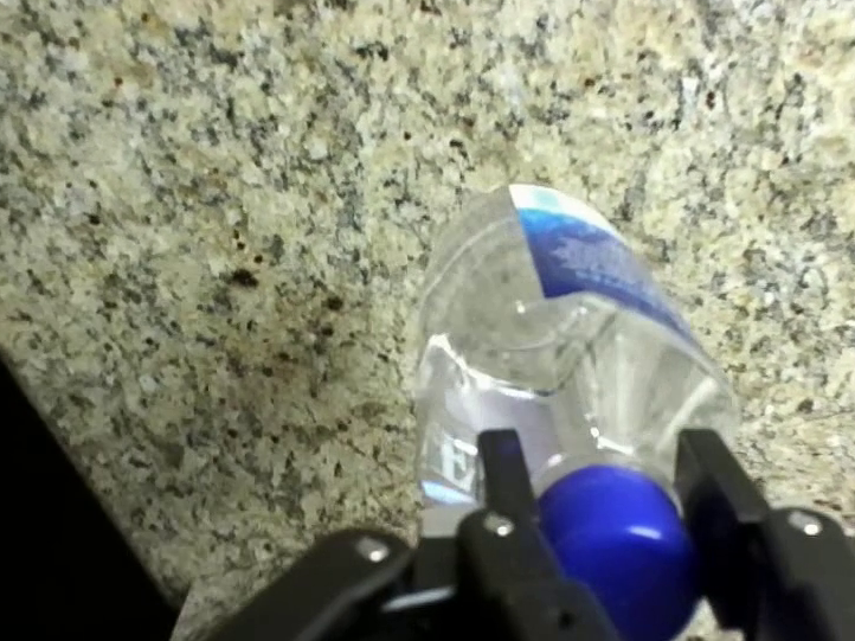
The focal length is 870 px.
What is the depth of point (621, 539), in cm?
14.2
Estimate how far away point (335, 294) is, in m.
0.396
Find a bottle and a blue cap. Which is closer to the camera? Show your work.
Bottle: pixel (563, 357), depth ≈ 18.2 cm
Blue cap: pixel (610, 517), depth ≈ 14.4 cm
Depths: 14.4 < 18.2
Closer: blue cap
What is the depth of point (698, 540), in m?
0.158
